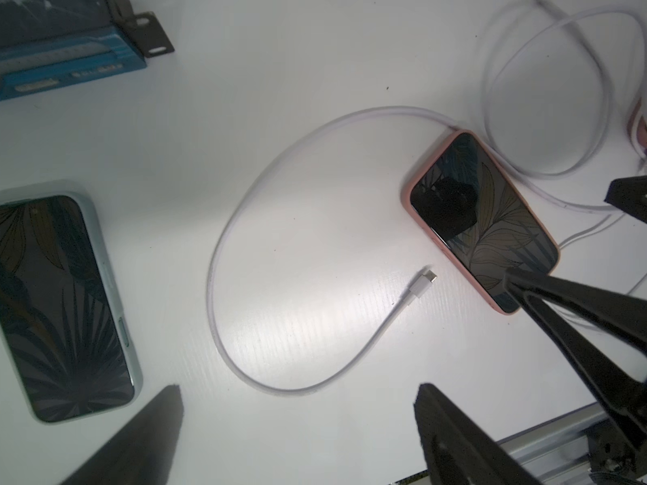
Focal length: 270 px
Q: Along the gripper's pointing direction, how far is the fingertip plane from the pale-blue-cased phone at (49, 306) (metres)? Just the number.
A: 0.083
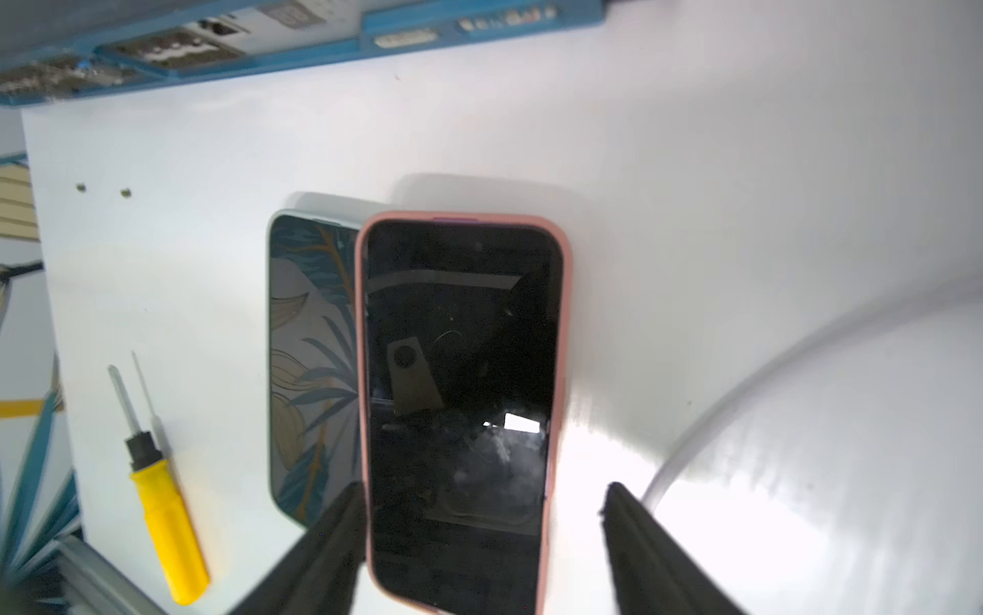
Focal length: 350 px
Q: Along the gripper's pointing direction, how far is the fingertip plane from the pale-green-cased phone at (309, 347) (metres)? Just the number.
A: 0.068
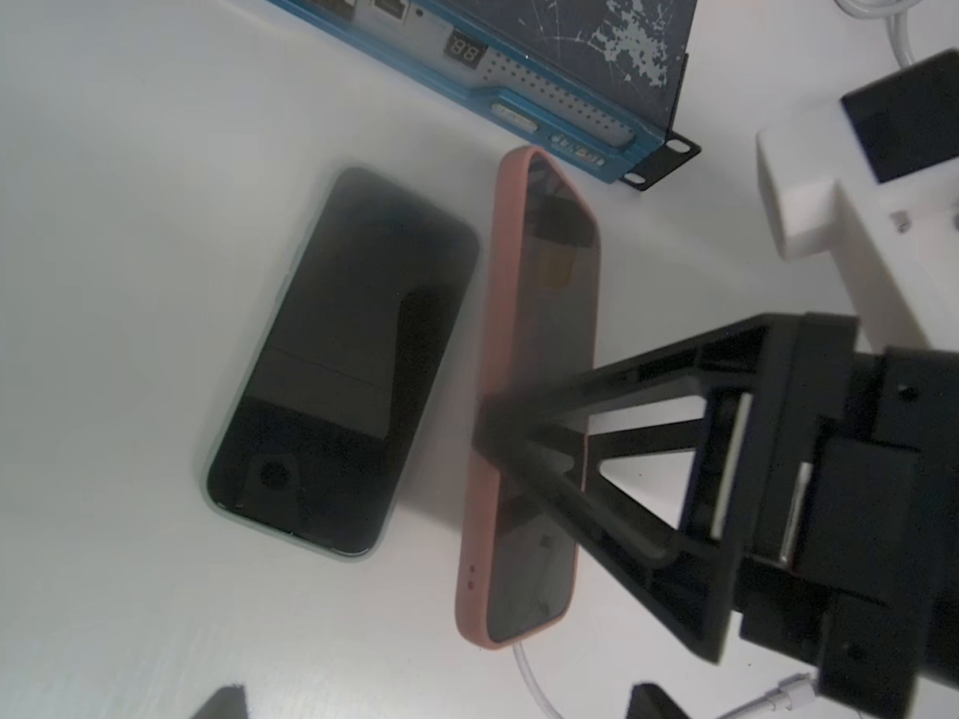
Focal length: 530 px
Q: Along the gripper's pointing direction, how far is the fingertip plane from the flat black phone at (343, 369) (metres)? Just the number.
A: 0.137
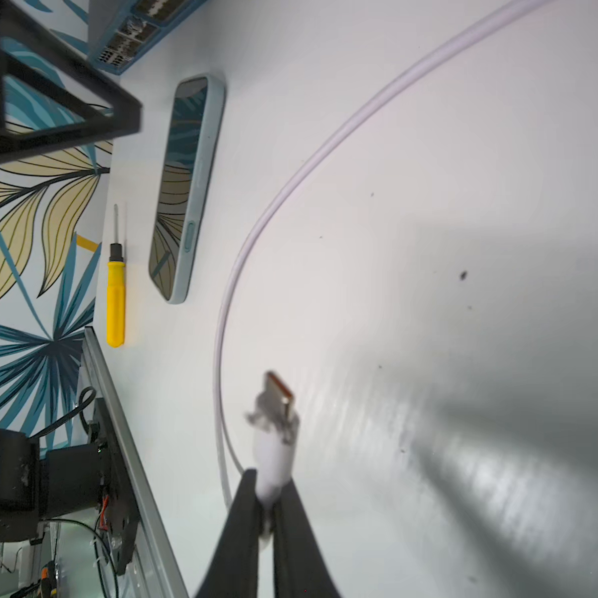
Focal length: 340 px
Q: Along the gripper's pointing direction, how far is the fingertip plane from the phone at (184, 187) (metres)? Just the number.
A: 0.176
